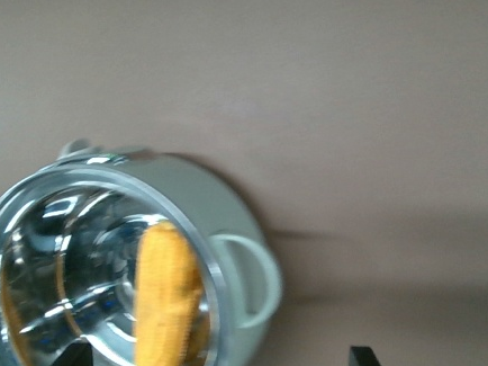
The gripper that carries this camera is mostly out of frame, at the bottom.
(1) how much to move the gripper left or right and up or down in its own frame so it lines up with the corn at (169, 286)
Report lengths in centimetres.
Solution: The in-plane displacement from the gripper axis to the corn at (169, 286) amounts to 5 centimetres left and 3 centimetres down.
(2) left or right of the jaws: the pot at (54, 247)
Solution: To grasp the pot at (54, 247), the jaws have to slide left.
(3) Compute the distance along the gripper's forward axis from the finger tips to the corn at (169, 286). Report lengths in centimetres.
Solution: Along the tool axis, the corn at (169, 286) sits beyond the tool tip by 17 centimetres.
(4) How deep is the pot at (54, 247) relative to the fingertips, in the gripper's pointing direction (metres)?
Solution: The along-axis distance from the fingertips to the pot at (54, 247) works out to 0.23 metres.
